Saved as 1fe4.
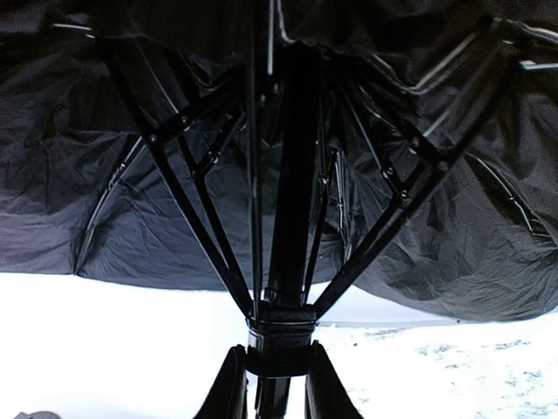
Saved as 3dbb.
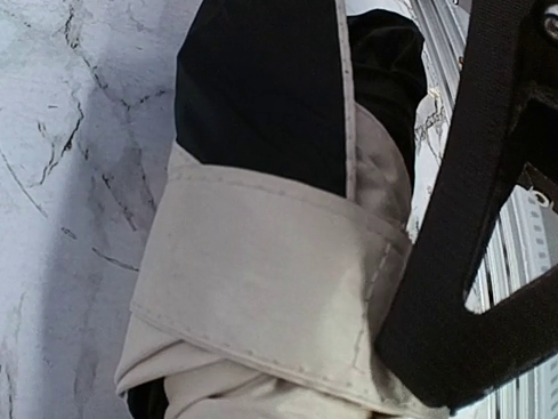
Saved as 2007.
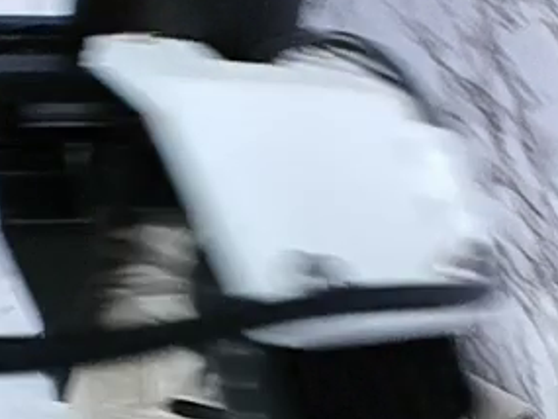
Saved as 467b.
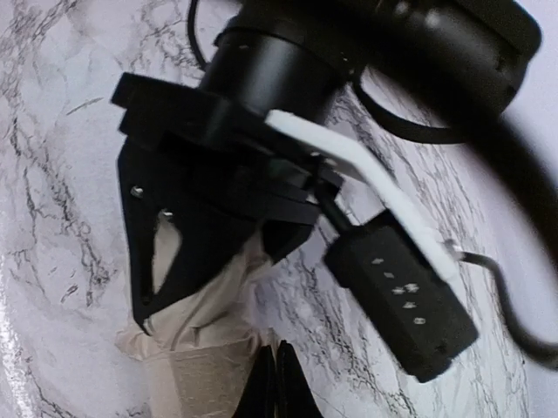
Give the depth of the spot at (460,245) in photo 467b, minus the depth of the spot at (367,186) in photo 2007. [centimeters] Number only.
26.7
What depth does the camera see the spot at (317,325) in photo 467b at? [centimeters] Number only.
19.9
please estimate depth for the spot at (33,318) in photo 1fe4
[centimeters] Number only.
42.5
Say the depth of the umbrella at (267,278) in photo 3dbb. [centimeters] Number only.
5.9
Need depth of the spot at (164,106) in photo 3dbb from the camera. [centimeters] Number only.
11.9
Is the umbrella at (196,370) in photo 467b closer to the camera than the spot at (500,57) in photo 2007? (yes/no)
yes
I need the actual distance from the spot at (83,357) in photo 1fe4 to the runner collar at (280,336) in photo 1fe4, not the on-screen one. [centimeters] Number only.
59.2
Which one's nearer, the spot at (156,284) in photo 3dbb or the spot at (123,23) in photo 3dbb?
spot at (156,284) in photo 3dbb
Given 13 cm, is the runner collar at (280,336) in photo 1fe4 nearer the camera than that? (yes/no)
yes
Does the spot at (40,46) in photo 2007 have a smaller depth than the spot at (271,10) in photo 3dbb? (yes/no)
no
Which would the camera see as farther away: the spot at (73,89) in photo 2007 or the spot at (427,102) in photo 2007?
spot at (427,102) in photo 2007
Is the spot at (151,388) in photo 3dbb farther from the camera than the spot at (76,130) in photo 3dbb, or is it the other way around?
spot at (76,130) in photo 3dbb
